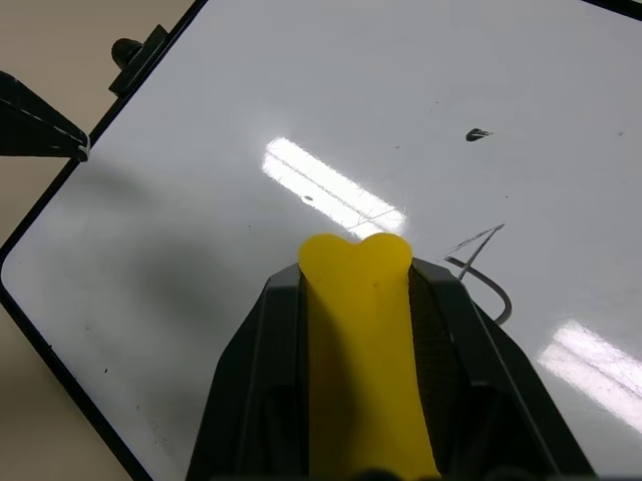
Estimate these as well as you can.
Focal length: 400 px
Q1. Find the depth of the small fleck at pixel column 477, row 134.
A1. 0.120 m

Q2. the drawings at pixel column 486, row 278 further from lens than point column 191, row 90
(Y/N)
A2. N

Q3. What is the distance between the camera and point column 517, row 17?
A3. 0.127 m

